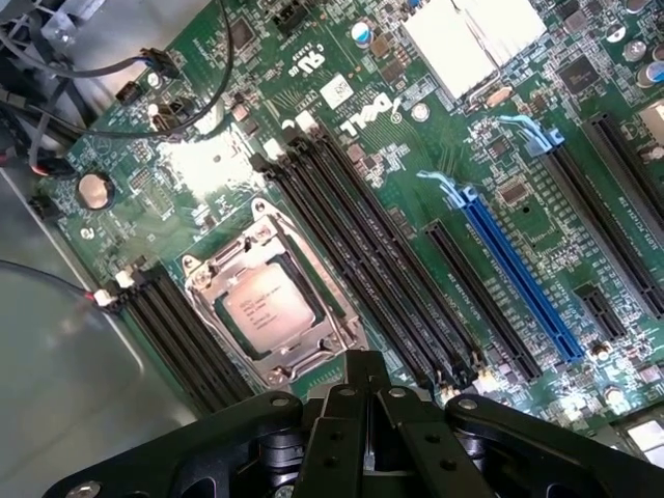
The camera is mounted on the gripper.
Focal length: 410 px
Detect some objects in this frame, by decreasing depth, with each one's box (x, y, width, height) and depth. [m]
- black cable: [0, 102, 80, 46], 0.248 m
- black PCIe slot: [125, 267, 128, 147], 0.245 m
- black cable: [0, 259, 93, 41], 0.222 m
- black cable: [28, 79, 42, 96], 0.221 m
- black PCIe slot: [265, 163, 188, 225], 0.212 m
- black PCIe slot: [290, 136, 186, 250], 0.203 m
- black PCIe slot: [315, 132, 171, 232], 0.199 m
- green motherboard: [40, 0, 624, 434], 0.194 m
- black PCIe slot: [425, 222, 118, 160], 0.192 m
- blue PCIe slot: [420, 172, 164, 190], 0.186 m
- black RAM slot: [575, 284, 53, 57], 0.183 m
- black PCIe slot: [544, 147, 120, 172], 0.176 m
- black PCIe slot: [583, 113, 81, 133], 0.170 m

